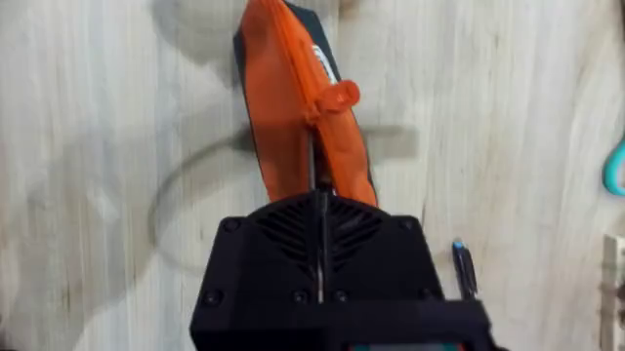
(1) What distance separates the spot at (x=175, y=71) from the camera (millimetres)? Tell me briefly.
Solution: Roughly 314mm.
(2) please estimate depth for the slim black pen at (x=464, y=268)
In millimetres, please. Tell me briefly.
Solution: 351mm, roughly.
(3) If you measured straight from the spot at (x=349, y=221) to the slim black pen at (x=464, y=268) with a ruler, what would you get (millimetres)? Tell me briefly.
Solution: Approximately 234mm.
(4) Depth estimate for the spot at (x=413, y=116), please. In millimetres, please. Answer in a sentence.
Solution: That's 332mm.
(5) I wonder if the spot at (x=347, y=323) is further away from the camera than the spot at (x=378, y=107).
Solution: No
